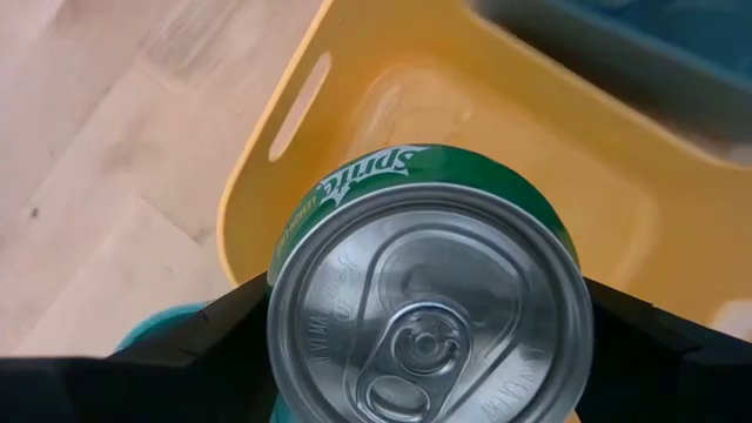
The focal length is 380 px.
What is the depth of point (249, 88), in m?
0.21
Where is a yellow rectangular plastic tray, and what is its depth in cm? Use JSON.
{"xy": [437, 80], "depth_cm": 20.9}
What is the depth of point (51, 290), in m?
0.23
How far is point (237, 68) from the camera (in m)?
0.21
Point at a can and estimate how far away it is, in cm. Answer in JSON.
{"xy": [429, 329], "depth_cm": 7.5}
